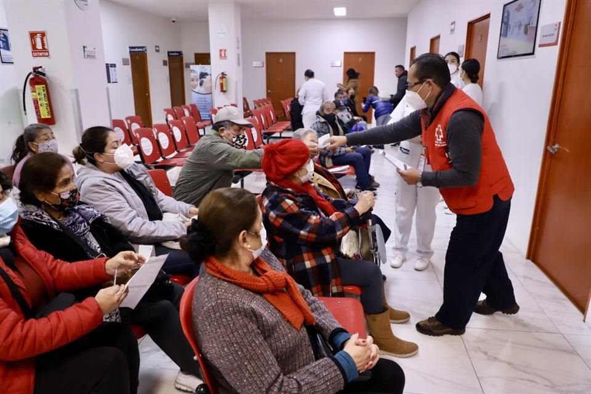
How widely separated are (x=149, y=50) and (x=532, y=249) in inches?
413

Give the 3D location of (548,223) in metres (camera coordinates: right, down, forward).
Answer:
(1.87, 0.20, 3.09)

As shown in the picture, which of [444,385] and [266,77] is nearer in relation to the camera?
[444,385]

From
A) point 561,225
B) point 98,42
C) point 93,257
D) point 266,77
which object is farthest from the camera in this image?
point 266,77

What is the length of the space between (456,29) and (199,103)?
6356mm

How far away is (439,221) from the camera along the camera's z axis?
169 inches

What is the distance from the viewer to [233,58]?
9.01m

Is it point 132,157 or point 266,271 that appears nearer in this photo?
point 266,271

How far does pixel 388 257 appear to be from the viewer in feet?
11.2

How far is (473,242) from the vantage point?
2.13 meters

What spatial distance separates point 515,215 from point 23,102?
4344 mm

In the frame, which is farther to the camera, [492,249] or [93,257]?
[492,249]

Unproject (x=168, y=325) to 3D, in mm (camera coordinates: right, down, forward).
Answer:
(-564, 573, 1860)

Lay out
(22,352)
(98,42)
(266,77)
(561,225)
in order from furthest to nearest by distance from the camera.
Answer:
1. (266,77)
2. (98,42)
3. (561,225)
4. (22,352)

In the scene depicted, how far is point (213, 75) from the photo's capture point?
30.2ft

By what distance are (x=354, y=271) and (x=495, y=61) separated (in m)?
3.23

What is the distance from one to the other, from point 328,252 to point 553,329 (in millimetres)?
1544

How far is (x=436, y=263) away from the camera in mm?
3332

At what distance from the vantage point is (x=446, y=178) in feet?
6.53

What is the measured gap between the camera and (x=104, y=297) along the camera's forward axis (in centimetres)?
139

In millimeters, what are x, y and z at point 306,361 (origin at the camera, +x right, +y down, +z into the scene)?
(33, 500, 1272)

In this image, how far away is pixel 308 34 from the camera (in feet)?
41.2

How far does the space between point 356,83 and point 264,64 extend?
4606mm
